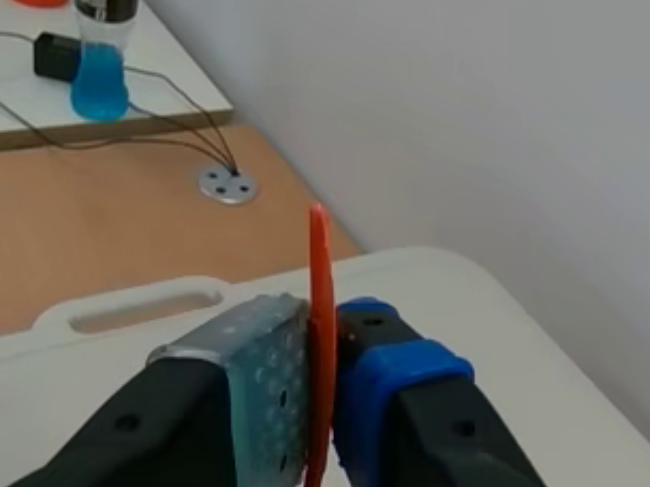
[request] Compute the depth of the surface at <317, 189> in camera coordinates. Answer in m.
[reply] 1.078 m
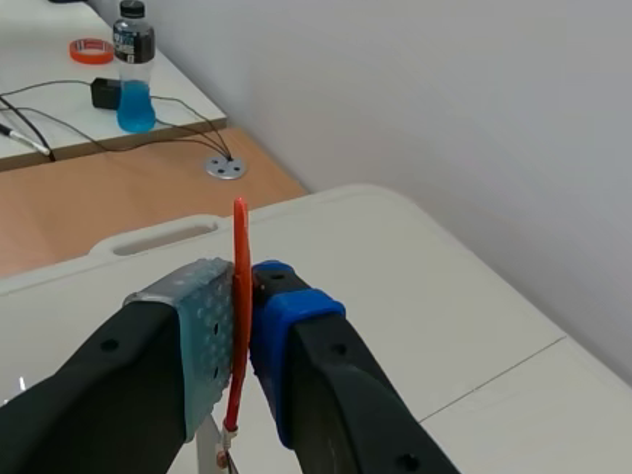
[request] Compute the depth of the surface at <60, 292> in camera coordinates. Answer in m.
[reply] 0.452 m
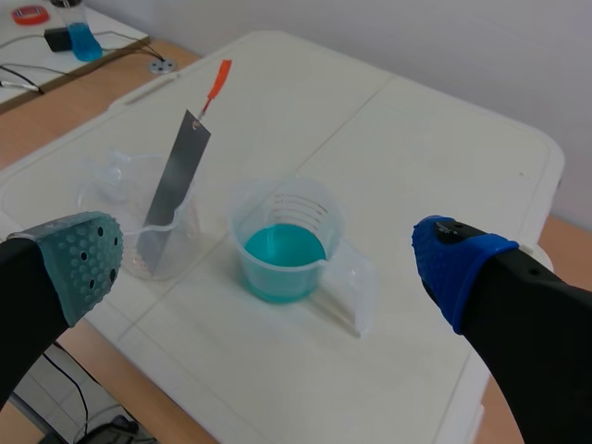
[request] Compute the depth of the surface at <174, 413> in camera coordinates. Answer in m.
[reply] 0.470 m
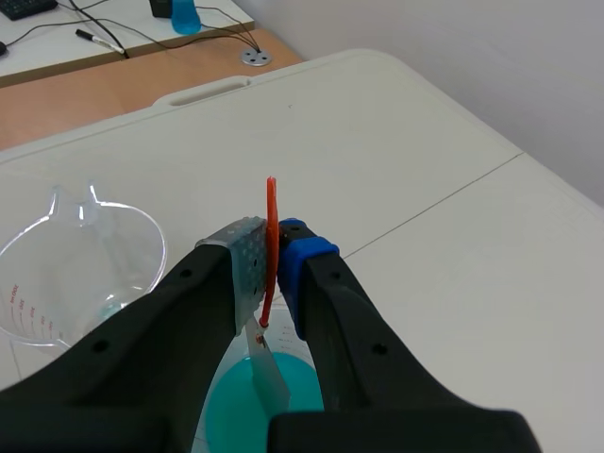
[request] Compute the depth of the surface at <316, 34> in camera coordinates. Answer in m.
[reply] 0.826 m
